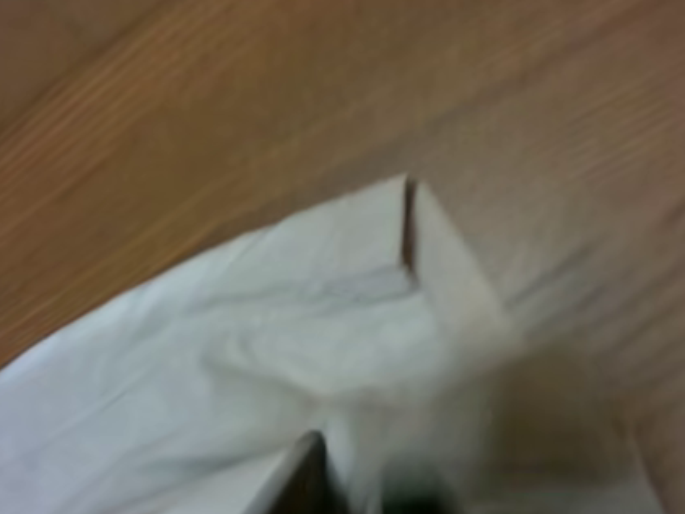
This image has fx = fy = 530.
| viewer distance to pixel (88, 64) | 0.342 m |
| viewer distance to pixel (217, 85) | 0.307 m |
| distance from camera to pixel (4, 192) | 0.345 m |
| pixel (124, 215) camera distance | 0.308 m |
| pixel (516, 116) observed depth | 0.245 m |
| pixel (482, 235) distance from lens | 0.239 m |
| point-to-point distance pixel (482, 235)–pixel (4, 192) | 0.304 m |
